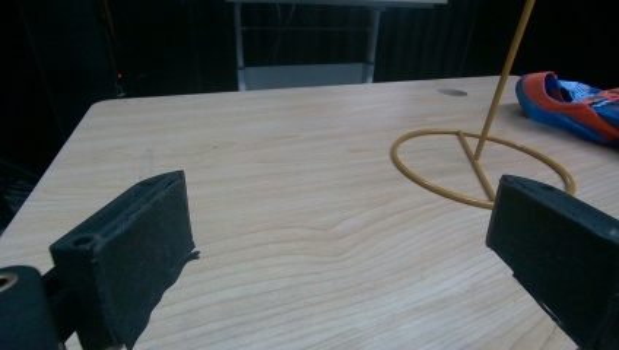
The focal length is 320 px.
distance to pixel [535, 44] minus distance to pixel [351, 306]: 46.7 in
d(pixel [473, 242], pixel [132, 238]): 8.1 in
extra camera distance pixel [31, 204] compared to pixel [132, 238]: 6.6 in
pixel [215, 57] or pixel [473, 242] in front: pixel [473, 242]
pixel [111, 293] camera range: 2.4 in
